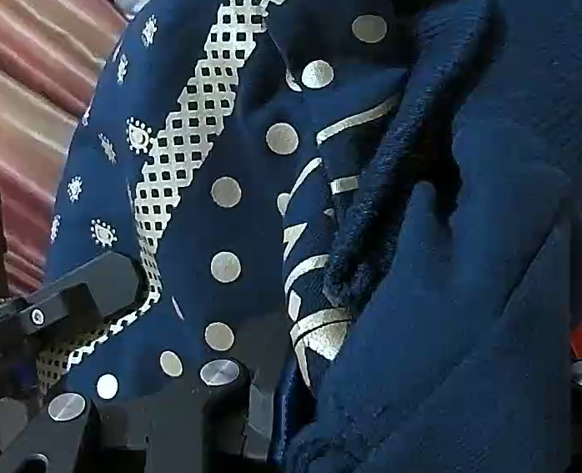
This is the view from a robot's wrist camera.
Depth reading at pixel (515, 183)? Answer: 7.9 cm
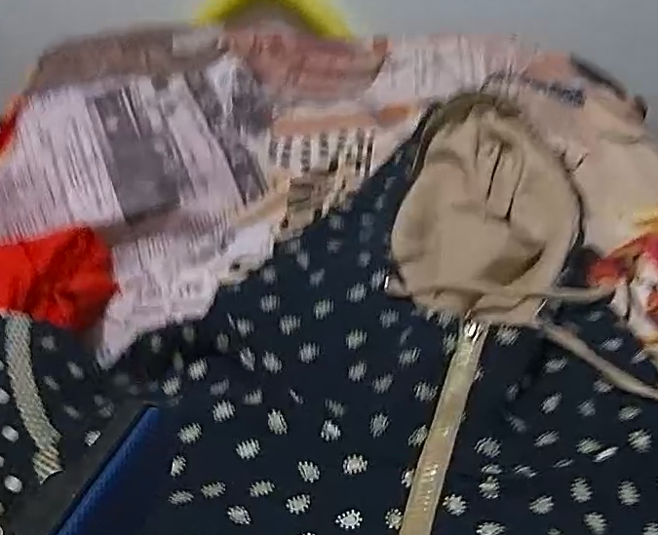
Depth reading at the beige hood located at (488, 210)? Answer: 42.3 cm
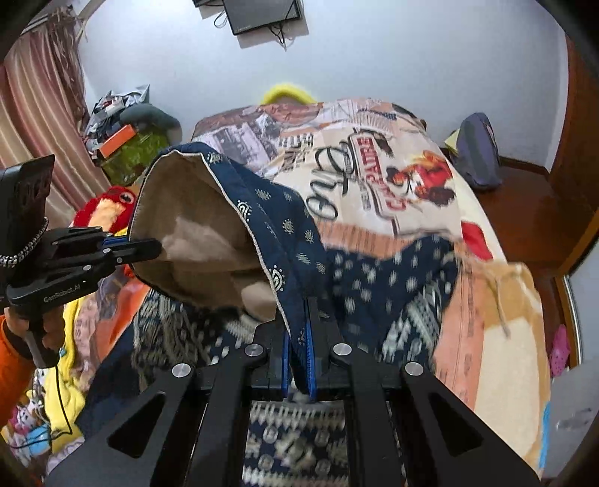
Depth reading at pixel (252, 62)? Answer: 103.8 cm
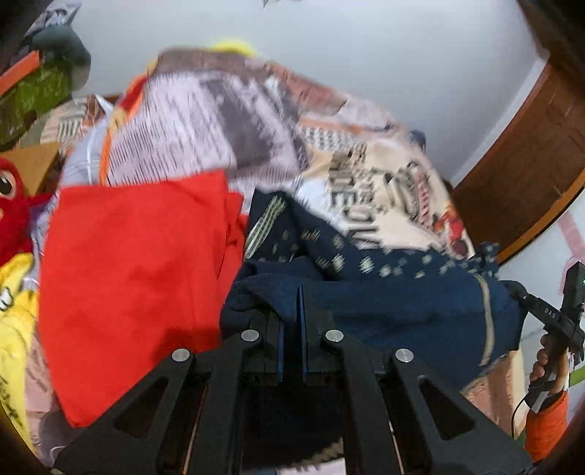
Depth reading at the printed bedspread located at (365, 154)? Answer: 36.6 cm
